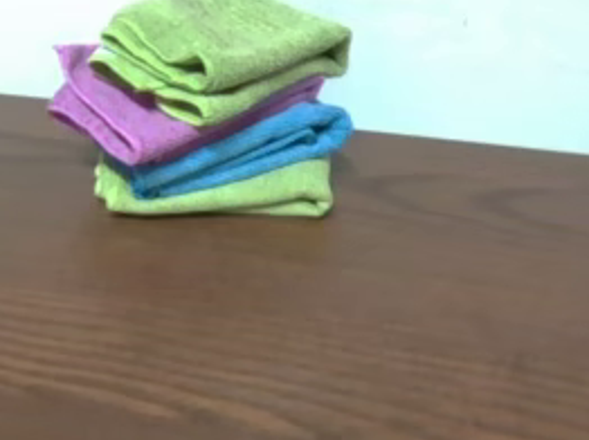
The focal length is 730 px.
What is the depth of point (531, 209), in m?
0.502
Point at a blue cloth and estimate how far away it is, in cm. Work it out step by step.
Position in the image: (297, 135)
Endpoints: (129, 181), (350, 119)
Span in the image = sqrt((350 - 129)^2 + (181 - 119)^2) = 230 px
Real span ≈ 15.4 cm
Depth = focal length * real span / span in the image = 730 * 15.4 / 230 = 48.9 cm
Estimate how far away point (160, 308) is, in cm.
39.8
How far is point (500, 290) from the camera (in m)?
0.424
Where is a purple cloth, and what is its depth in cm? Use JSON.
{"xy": [106, 113], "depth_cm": 43.9}
